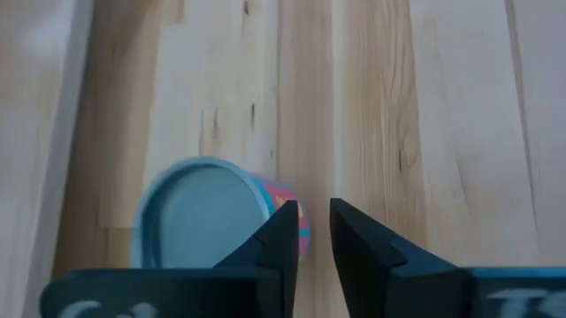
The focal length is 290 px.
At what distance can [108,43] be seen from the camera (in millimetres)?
226

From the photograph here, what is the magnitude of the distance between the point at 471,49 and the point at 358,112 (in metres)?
0.06

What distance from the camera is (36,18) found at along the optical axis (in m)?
0.19

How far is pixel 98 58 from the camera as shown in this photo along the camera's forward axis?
8.90 inches

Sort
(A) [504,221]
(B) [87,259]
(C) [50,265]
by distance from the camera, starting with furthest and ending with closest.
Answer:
(B) [87,259], (C) [50,265], (A) [504,221]

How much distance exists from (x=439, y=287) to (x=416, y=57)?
5.37 inches

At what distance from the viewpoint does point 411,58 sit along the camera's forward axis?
5.84 inches

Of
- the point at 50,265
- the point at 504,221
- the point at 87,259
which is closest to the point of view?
the point at 504,221

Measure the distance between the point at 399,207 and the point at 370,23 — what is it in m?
0.10

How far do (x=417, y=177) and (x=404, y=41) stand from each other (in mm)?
73

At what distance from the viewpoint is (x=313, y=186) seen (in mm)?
153

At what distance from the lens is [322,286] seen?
143mm

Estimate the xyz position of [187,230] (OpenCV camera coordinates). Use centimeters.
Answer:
(-4.4, 3.1, 12.8)

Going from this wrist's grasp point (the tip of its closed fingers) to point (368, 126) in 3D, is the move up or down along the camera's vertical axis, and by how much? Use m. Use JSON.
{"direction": "up", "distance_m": 0.037}

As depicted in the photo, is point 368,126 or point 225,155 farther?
point 225,155

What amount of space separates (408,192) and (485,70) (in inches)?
2.73

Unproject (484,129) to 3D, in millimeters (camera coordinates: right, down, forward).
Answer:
(92, -15, 132)

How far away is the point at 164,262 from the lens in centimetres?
13.2

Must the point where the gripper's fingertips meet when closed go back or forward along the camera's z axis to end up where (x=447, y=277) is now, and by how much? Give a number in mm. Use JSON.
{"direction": "back", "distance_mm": 70}

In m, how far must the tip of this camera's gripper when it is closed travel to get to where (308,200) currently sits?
0.04

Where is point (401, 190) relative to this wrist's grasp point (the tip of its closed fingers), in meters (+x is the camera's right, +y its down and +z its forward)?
(0.046, -0.005, 0.029)

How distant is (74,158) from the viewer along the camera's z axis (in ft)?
0.71

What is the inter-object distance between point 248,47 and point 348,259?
0.15 meters

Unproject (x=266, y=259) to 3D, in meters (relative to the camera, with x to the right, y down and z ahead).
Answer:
(-0.004, 0.021, 0.062)

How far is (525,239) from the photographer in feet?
0.39

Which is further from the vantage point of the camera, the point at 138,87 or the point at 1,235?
the point at 138,87

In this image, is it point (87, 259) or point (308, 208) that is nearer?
point (308, 208)
